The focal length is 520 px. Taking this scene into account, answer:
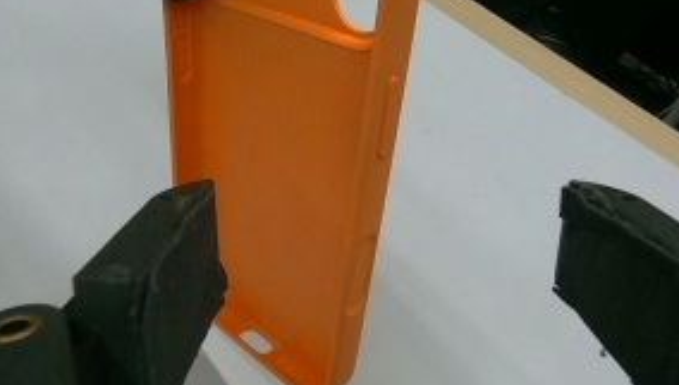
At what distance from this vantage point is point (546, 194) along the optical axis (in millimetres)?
312

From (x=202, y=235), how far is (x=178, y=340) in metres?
0.018

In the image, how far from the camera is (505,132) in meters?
0.347

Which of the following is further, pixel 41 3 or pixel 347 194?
pixel 41 3

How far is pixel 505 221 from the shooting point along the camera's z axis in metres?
0.288

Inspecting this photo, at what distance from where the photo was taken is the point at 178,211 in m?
0.083

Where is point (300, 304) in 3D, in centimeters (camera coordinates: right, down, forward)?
(-1.2, 3.5, 16.4)

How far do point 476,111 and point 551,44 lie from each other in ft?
5.483

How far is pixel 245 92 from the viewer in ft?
0.486

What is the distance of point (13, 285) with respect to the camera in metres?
0.204

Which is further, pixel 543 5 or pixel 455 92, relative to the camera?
pixel 543 5

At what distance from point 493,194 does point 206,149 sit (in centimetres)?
18.9

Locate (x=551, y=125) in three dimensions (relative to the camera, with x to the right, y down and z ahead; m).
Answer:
(0.150, -0.048, 0.365)

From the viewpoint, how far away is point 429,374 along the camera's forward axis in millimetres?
216

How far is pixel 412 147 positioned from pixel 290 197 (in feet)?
0.579

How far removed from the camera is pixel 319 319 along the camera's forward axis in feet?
0.524

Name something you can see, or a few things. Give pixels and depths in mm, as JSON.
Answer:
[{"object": "case", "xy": [285, 159], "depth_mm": 148}]

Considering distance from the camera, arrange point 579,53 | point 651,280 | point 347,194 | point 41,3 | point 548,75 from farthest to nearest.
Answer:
point 579,53 → point 548,75 → point 41,3 → point 347,194 → point 651,280
